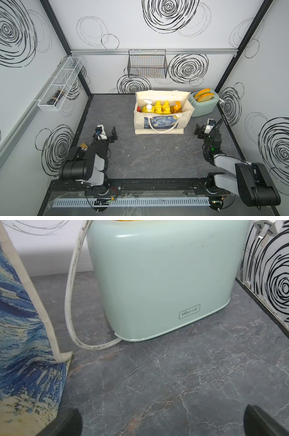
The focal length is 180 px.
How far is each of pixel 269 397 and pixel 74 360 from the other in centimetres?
26.9

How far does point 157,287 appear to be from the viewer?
21.5cm

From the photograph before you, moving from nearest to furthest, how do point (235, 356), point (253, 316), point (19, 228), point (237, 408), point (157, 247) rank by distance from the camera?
point (157, 247) → point (237, 408) → point (235, 356) → point (253, 316) → point (19, 228)

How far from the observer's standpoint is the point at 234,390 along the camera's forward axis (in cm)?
21.6

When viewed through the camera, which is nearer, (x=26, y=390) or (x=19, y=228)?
(x=26, y=390)

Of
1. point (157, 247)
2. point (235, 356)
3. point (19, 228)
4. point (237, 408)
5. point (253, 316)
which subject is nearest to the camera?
point (157, 247)

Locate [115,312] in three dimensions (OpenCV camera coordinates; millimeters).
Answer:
(-38, -21, 245)

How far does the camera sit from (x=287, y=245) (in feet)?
0.985

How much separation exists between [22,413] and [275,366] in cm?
31.7

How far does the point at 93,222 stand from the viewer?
0.618ft

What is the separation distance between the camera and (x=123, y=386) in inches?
9.36

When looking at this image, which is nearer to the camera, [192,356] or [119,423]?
[119,423]

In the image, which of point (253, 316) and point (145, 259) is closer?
point (145, 259)

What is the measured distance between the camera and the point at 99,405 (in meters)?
0.226

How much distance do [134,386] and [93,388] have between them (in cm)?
5.2

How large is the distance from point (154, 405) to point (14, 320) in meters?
0.173

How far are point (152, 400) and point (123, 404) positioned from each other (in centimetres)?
3.5

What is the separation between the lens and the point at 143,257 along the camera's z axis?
18.5 cm

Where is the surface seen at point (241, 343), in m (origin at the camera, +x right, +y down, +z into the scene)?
(0.155, 0.022, 0.264)

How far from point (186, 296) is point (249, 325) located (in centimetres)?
13.6

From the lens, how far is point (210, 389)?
0.723ft

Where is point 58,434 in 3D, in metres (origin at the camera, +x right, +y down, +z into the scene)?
(-0.036, 0.043, 0.083)

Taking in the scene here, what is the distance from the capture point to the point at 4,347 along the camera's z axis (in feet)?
0.625
